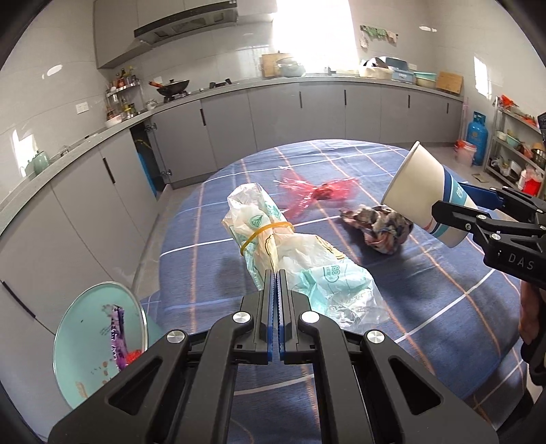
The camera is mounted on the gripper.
- the spot at pixel (340, 292) z distance from camera: 0.12 m.
- the spot at pixel (385, 66) z distance from camera: 1.48 m.
- the spot at pixel (441, 246) z distance from camera: 0.21 m.
